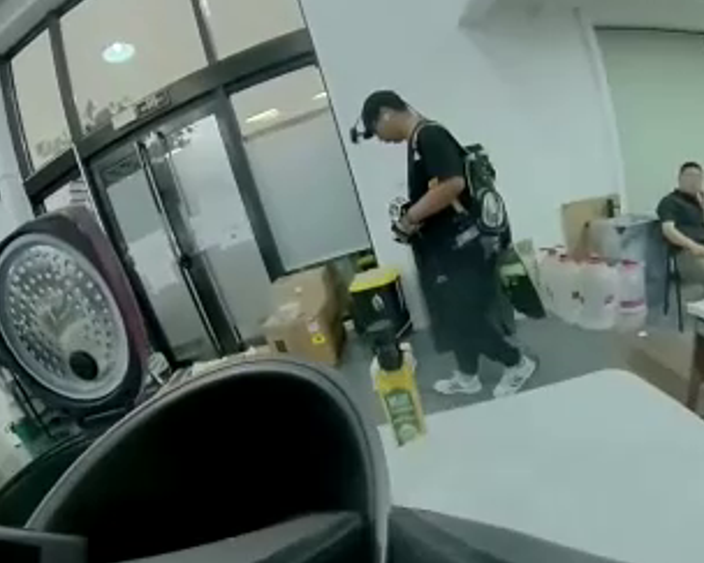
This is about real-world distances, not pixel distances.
From the point at (216,191) to the point at (332,193) it is 1.09m.
The estimated depth of the point at (332,193) from the camera is 3.19m.
The scene depth at the point at (70,494) is 0.14m.
The range from the camera to the point at (292,91) is 3.01m.
When the point at (70,490) and the point at (216,191) are compared by camera distance, the farther is the point at (216,191).
Going straight from the point at (211,251) to the point at (70,494) covers 3.48m.
The distance between the lens and the point at (211,251) is 3.37m.
